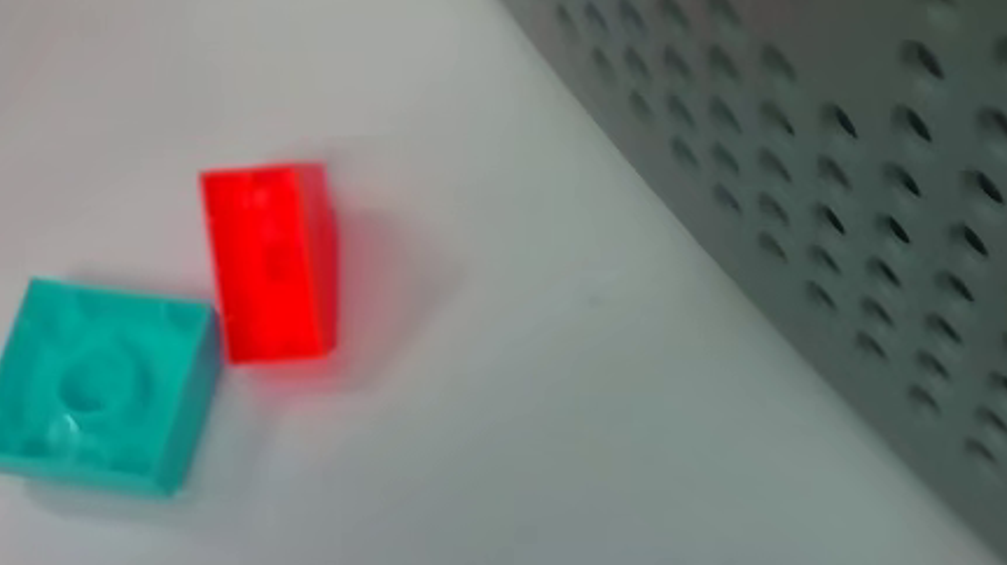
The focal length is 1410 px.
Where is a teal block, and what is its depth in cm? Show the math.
Location: (94, 388)
Edge pixels: (78, 487), (115, 290)
Size in pixels = √((115 - 78)² + (487 - 290)²) = 200 px
Real size ≈ 3.3 cm
Distance from the camera = focal length × real size / size in pixels = 1410 × 3.3 / 200 = 23.3 cm
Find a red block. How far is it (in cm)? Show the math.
Location: (272, 264)
Edge pixels: (264, 166), (290, 363)
Size in pixels = √((290 - 264)² + (363 - 166)²) = 199 px
Real size ≈ 3.2 cm
Distance from the camera = focal length × real size / size in pixels = 1410 × 3.2 / 199 = 22.7 cm
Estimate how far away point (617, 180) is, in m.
0.25
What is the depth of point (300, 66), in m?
0.27
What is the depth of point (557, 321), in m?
0.24
